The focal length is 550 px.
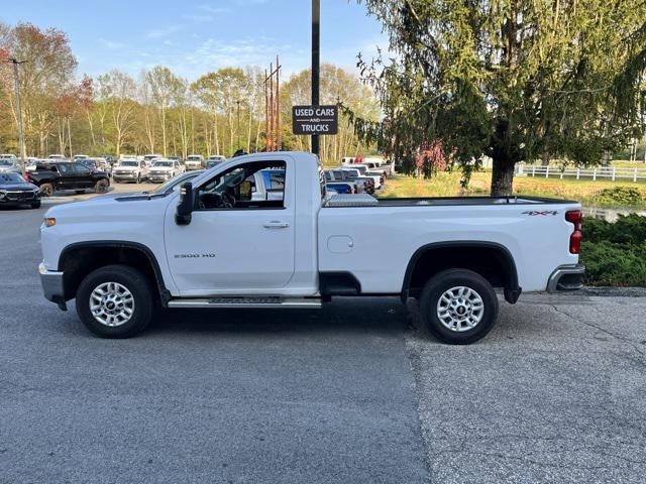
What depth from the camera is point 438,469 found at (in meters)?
3.26

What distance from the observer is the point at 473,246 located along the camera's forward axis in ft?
17.7

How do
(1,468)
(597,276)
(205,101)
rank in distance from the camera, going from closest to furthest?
(1,468), (597,276), (205,101)

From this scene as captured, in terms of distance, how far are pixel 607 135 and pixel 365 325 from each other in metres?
6.62

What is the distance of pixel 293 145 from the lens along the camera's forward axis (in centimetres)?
7112

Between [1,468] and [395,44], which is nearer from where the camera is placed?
[1,468]

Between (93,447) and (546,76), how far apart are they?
9128mm

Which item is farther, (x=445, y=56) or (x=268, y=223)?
(x=445, y=56)

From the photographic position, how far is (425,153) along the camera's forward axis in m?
10.7

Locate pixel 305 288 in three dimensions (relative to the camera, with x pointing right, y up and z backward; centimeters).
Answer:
(-18, -48, -557)

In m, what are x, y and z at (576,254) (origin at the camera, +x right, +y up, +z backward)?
(2.52, -0.13, -5.45)

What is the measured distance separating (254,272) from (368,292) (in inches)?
46.0

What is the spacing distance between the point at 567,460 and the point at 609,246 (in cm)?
719

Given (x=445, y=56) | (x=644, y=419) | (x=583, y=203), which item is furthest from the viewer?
(x=583, y=203)

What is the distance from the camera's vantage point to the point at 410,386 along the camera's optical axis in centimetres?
448

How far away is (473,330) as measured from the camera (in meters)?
5.47

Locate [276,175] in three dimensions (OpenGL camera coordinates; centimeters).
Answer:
(-50, 71, -590)

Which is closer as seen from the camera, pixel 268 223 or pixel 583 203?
pixel 268 223

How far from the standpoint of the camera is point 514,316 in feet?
21.9

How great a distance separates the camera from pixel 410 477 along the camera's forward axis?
3.18m

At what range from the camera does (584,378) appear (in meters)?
4.64

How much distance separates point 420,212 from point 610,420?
240 centimetres

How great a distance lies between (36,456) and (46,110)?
58834 millimetres
